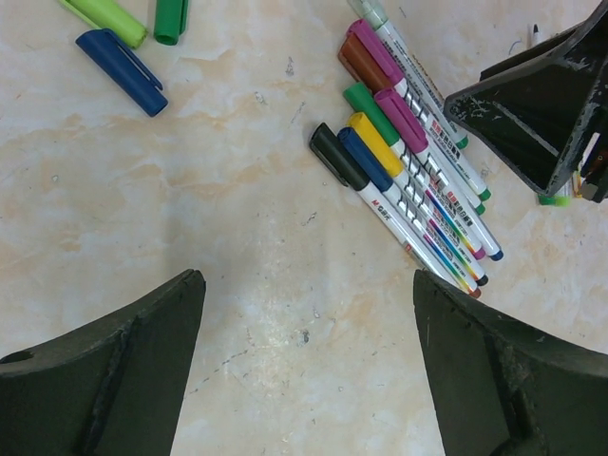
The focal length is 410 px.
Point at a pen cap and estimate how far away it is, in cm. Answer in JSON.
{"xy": [100, 43], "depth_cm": 16.9}
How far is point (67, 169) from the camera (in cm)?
17.3
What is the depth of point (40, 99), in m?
0.169
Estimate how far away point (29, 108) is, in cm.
16.8
